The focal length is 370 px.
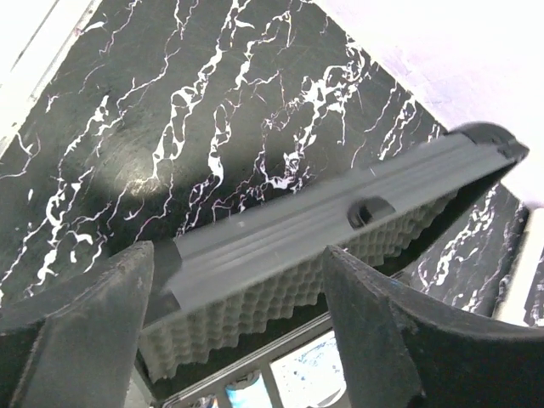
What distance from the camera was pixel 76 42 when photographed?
1.069ft

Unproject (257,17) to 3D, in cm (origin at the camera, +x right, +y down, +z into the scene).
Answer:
(-1.6, -20.7, 40.9)

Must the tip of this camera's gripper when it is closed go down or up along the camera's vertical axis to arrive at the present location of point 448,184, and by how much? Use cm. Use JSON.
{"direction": "up", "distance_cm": 3.3}

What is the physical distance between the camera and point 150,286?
5.43 inches

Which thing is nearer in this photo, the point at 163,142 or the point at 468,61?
the point at 163,142

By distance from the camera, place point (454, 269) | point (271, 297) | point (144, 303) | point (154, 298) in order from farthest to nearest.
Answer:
point (454, 269) → point (271, 297) → point (154, 298) → point (144, 303)

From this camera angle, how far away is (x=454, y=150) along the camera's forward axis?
283mm

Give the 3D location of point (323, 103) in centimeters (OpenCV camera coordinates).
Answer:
(6.2, -12.3, 45.6)

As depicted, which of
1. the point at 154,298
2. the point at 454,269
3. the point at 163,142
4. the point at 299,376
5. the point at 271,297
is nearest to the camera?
the point at 154,298

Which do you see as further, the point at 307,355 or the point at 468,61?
the point at 468,61

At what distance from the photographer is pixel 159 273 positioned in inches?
7.30

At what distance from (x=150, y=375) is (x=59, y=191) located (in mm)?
185

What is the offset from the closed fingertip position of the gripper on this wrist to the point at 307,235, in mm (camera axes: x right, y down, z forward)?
(35, -1, 68)

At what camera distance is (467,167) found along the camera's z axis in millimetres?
274

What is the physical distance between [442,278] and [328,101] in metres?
0.325

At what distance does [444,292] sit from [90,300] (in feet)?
1.950

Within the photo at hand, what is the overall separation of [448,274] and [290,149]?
33.4 centimetres

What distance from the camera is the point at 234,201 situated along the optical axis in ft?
1.343

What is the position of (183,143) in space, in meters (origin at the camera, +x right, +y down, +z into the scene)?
(-0.093, -0.063, 0.378)

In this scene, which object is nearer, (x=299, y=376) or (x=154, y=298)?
(x=154, y=298)

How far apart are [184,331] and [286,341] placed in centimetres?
15.0

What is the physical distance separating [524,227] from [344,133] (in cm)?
41.2

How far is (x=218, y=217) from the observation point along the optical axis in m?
0.401

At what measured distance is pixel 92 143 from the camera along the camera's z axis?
337 mm

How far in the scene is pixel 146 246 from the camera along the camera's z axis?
13.8 cm

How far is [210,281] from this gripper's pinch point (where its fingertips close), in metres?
0.050

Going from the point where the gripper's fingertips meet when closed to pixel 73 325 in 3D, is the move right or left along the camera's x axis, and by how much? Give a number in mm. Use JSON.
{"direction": "left", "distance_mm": 27}
